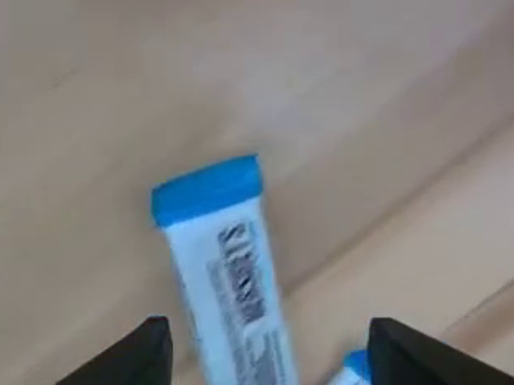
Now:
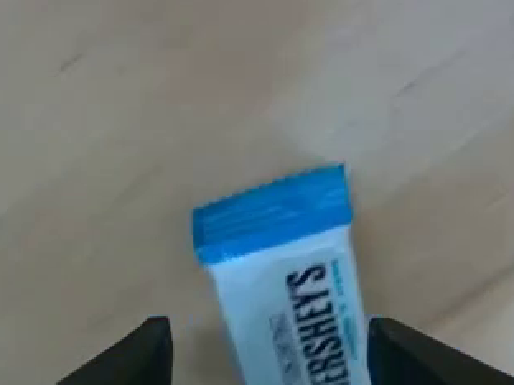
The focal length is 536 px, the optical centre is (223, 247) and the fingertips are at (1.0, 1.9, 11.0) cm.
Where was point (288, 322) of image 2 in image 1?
[220, 266]
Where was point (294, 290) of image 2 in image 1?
[223, 243]
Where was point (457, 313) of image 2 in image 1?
[351, 249]
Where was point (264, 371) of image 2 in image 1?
[205, 302]
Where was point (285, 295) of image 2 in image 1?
[217, 247]
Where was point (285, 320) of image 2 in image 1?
[218, 264]
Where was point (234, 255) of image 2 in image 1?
[181, 220]
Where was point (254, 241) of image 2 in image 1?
[194, 210]
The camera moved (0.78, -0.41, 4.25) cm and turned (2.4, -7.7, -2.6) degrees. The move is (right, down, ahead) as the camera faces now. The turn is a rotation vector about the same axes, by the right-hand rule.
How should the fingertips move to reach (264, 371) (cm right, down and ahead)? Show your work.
In image 1: (205, 302)
Lens distortion: small
With the camera's turn undone = (205, 302) rotated by (-2.4, 7.7, 2.6) degrees = (274, 326)
Shift in y = 326 − 371 = -45 px
Pixels from centre = 326 − 247 = 79 px
Depth = (focal length × move down − pixels from centre × move ahead) ÷ shift = (536 × (-0.41) − 79 × 4.25) ÷ (-45) = (-219.76 − 335.75) ÷ (-45) = -555.51 ÷ (-45) = 12.3 cm
Right of the camera = (x − centre x) × depth ÷ focal length = (264 − 223) × 12.3 ÷ 536 = 0.9 cm
Down from the camera = (y − centre y) × depth ÷ focal length = (371 − 247) × 12.3 ÷ 536 = 2.8 cm
Offset = (right, down, depth) − fingertips = (0.9, 2.8, 12.3) − (1.0, 1.9, 11.0) = (-0.1, 0.9, 1.3) cm
Would closing now pinch that exact spot? maybe
